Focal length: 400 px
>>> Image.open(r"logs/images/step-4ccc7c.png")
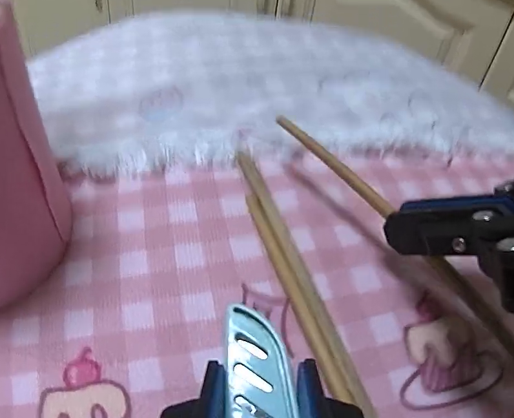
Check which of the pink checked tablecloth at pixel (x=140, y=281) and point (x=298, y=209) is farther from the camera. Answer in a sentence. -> Point (x=298, y=209) is the farther one.
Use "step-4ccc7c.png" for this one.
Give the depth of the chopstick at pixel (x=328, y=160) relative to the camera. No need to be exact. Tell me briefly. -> 0.19 m from the camera.
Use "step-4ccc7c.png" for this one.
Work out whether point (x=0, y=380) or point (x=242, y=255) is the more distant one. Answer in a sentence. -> Point (x=242, y=255) is the farther one.
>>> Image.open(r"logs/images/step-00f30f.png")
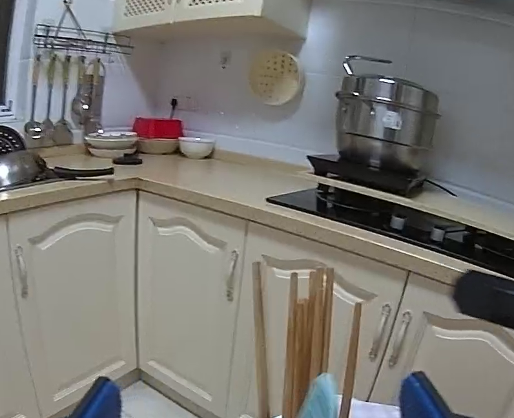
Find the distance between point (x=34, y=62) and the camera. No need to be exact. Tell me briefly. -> Looks like 1.28 m.
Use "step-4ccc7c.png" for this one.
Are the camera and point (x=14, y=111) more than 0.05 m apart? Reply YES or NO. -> YES
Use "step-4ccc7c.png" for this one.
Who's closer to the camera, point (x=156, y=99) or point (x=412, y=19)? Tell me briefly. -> Point (x=156, y=99).
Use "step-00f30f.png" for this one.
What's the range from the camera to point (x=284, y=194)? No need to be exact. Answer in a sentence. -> It's about 1.09 m away.
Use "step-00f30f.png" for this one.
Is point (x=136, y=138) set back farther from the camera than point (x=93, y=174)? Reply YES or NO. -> YES
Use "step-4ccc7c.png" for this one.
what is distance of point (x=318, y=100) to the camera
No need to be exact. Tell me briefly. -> 0.25 m or so.
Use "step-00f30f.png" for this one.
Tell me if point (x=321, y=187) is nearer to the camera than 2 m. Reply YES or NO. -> YES
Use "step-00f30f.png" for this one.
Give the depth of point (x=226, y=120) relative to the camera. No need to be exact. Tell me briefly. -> Depth: 1.65 m.
